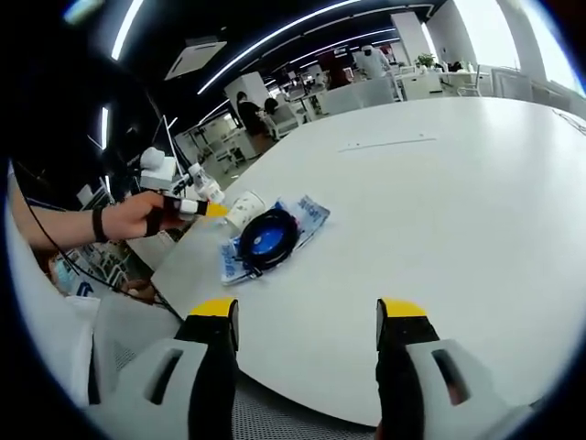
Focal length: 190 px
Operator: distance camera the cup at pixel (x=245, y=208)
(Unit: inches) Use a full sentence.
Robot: The distance from the camera to the cup at pixel (x=245, y=208) is 15.8 in.
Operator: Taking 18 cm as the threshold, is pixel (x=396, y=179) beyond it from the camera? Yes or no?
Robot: Yes.
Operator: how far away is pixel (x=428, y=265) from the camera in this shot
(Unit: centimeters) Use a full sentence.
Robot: Relative to the camera, pixel (x=428, y=265) sits at a depth of 18.9 cm.
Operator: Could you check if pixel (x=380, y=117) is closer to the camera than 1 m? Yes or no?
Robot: Yes.
